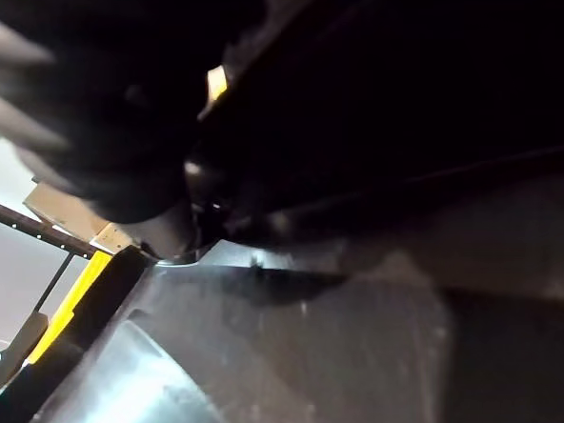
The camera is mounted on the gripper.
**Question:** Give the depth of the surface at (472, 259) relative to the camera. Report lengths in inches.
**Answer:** The camera is 2.5 in from the surface at (472, 259).

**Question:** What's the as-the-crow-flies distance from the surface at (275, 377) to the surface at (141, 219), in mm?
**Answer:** Straight line: 58 mm.

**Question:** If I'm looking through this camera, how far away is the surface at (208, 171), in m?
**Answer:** The camera is 0.107 m from the surface at (208, 171).

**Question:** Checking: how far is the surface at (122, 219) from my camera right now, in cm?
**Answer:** I'd say 7.9 cm.

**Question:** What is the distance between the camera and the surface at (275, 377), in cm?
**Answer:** Approximately 8.3 cm.

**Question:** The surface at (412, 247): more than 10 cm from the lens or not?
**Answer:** no

